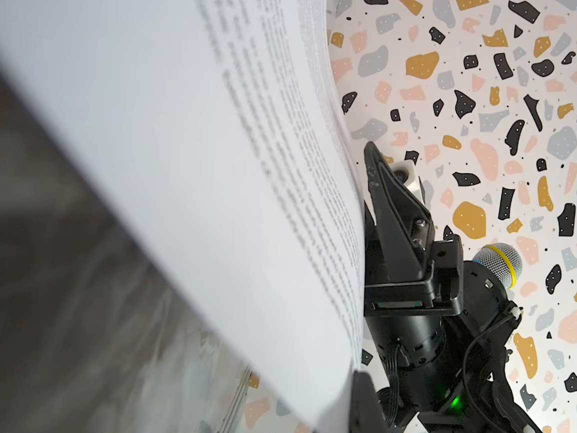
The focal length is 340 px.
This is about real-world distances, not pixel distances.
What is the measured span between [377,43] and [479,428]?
48.7 centimetres

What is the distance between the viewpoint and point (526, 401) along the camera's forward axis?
1.704ft

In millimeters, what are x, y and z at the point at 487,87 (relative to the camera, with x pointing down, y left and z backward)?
(-203, -334, -503)

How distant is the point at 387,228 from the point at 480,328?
14.2 cm

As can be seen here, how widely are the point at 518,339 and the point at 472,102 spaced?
0.387m

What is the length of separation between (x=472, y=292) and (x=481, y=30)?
0.454 meters

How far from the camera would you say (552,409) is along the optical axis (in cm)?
51.9

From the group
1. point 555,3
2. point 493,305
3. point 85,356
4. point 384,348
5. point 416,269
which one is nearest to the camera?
point 85,356

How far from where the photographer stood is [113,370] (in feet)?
0.252

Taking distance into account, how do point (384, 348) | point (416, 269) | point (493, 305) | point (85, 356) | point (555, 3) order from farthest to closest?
point (555, 3)
point (493, 305)
point (384, 348)
point (416, 269)
point (85, 356)

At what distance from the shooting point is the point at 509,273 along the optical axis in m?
0.331

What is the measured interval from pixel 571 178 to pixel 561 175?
0.074 ft

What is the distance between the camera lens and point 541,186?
1.670 feet

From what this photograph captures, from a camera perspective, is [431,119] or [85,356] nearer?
[85,356]

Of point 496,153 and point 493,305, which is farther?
point 496,153

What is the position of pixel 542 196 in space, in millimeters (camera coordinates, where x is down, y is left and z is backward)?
(-32, -443, -510)

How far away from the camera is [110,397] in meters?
0.079

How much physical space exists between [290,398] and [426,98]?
0.527 meters

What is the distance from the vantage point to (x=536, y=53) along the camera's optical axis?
0.498m

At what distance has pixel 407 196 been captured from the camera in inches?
8.29

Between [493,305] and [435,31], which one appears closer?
[493,305]

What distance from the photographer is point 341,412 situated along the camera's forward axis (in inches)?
3.03

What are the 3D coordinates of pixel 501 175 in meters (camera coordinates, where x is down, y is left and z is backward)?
(-0.065, -0.362, -0.509)
